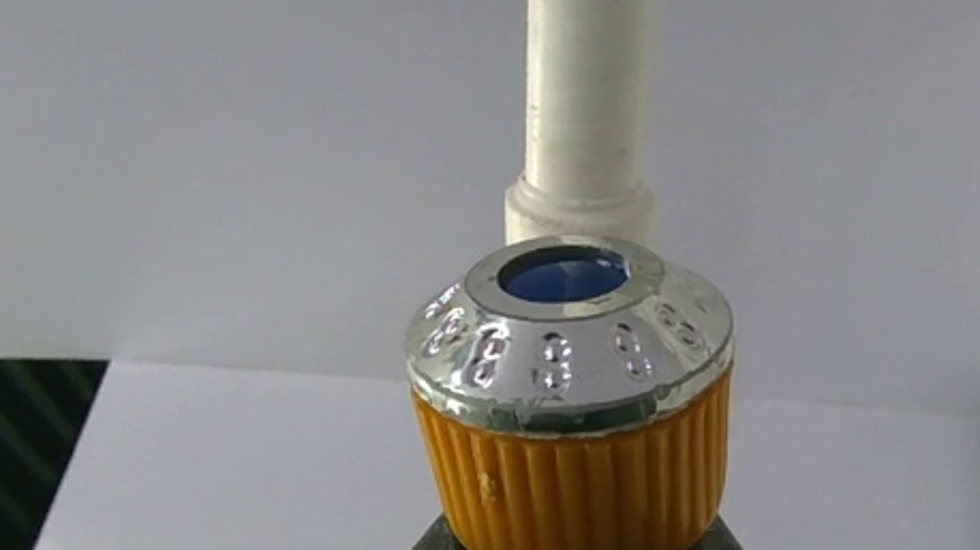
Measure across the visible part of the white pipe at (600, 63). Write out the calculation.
Real span ≈ 2.4 cm
Endpoints: (527, 61), (647, 65)
Span in the image = √((647 − 527)² + (65 − 61)²) = 120 px
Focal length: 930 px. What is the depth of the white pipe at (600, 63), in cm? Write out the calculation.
Distance = focal length × real span ÷ span in the image = 930 × 2.4 ÷ 120 = 18.6 cm
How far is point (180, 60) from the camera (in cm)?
64.8
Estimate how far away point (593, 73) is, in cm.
18.1
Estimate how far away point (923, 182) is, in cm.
70.3
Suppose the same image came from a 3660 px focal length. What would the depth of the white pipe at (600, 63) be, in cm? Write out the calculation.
Distance = focal length × real span ÷ span in the image = 3660 × 2.4 ÷ 120 = 73.2 cm
